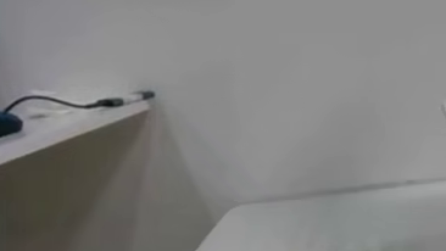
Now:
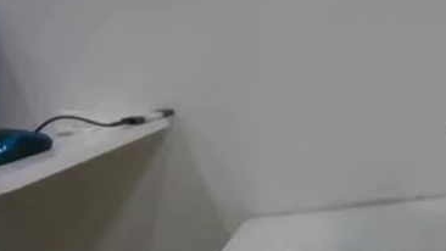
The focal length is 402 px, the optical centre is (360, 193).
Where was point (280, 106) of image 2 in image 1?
[266, 88]
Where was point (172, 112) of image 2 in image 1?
[152, 94]
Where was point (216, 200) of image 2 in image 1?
[200, 186]
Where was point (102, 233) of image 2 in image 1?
[83, 221]
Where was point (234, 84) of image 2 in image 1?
[217, 65]
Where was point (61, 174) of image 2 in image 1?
[37, 160]
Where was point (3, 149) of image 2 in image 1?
out of view
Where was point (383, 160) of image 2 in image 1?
[372, 143]
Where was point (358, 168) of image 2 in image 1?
[347, 152]
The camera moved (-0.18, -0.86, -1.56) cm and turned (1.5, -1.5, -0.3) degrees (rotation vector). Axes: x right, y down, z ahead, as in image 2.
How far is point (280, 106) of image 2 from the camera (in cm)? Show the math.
Match in image 1: (266, 88)
Lens distortion: small
Without the rotation = (266, 88) rotated by (-1.5, 1.5, 0.3) degrees = (278, 99)
Shift in y = 99 − 106 = -7 px, too small to triangulate
Depth ≈ 68.2 cm
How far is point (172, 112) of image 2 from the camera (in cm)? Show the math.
Match in image 1: (152, 94)
Lens distortion: small
Without the rotation = (152, 94) rotated by (-1.5, 1.5, 0.3) degrees = (167, 105)
Shift in y = 105 − 112 = -7 px, too small to triangulate
Depth ≈ 70.0 cm
